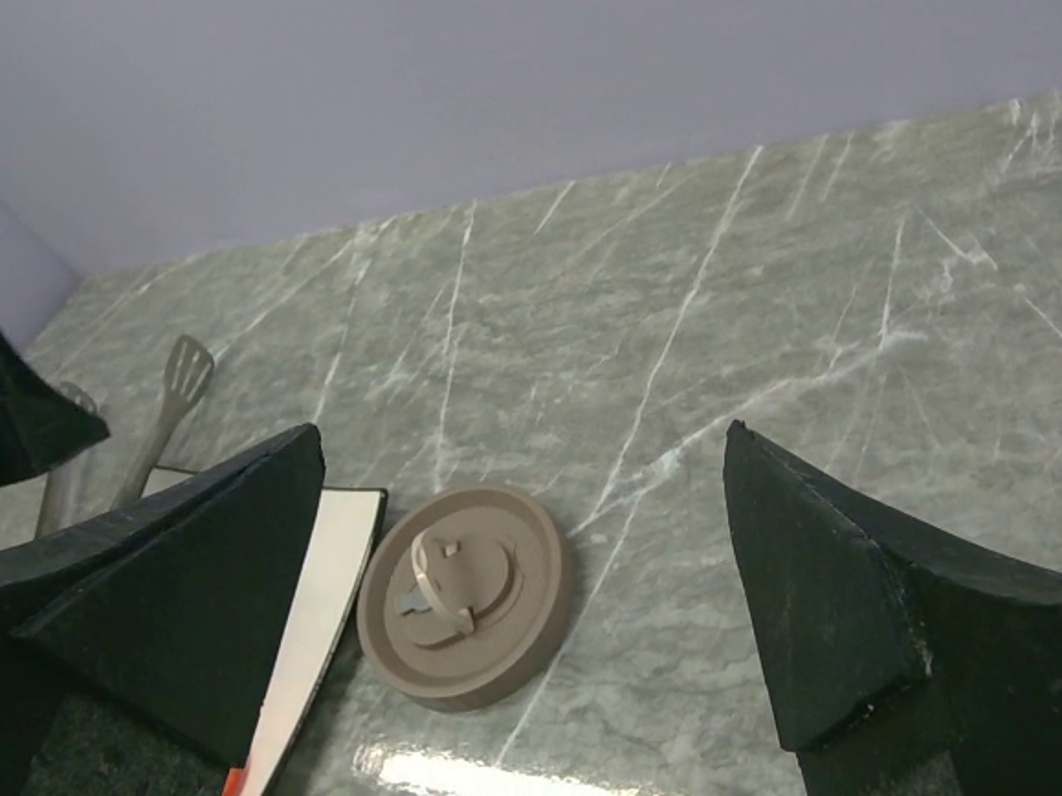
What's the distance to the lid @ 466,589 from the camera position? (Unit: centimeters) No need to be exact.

approx. 36 cm

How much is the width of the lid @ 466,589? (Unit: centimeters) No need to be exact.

approx. 11 cm

